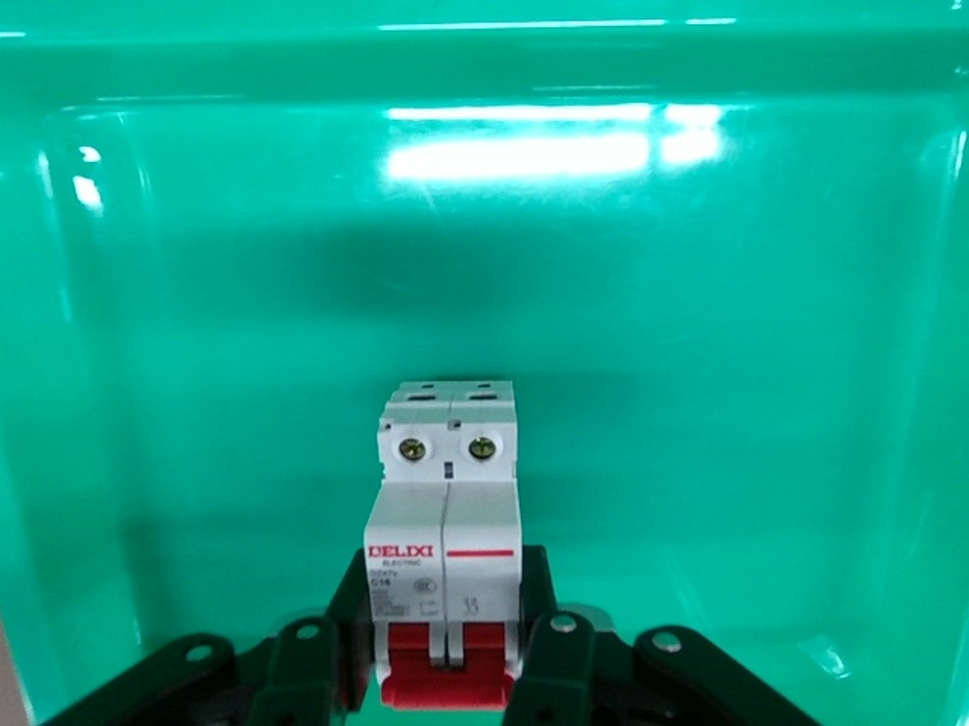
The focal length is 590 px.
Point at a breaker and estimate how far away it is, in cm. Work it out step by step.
Location: (442, 540)
Endpoints: (365, 545), (521, 545)
Span in pixels = 521 − 365 = 156 px
Physical span ≈ 3.5 cm
Depth = focal length × physical span ÷ span in pixels = 590 × 3.5 ÷ 156 = 13.2 cm
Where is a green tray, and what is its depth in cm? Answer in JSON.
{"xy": [682, 218], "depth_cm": 18.5}
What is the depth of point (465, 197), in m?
0.184
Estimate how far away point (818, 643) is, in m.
0.228
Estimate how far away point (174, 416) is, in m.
0.203
